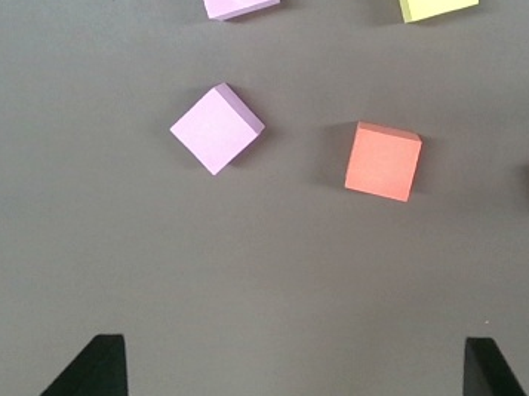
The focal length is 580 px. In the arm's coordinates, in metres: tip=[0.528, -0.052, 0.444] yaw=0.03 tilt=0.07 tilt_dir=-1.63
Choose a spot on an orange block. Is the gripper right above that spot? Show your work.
Orange block: at (384, 160)
Spot straight below the gripper: (323, 144)
Gap right in the image ≈ 0.059 m
Gap up in the image ≈ -0.007 m
Image right, in the arm's axes = (cos(yaw), sin(yaw)) = (cos(0.03), sin(0.03)) = (1.000, 0.030)
Image up, in the arm's axes = (-sin(yaw), cos(yaw)) = (-0.030, 1.000)
Move = gap right × image right + gap up × image up = 0.059 × (1.000, 0.030) + (-0.007) × (-0.030, 1.000) = (0.059, -0.005) m
New position = tip + move = (0.528, -0.052) + (0.059, -0.005) = (0.587, -0.057) m
Distance to move = √(0.059² + (-0.005)²) = 0.059 m
Lined up (within 0.02 m)? 0.059 ≥ 0.02, so no
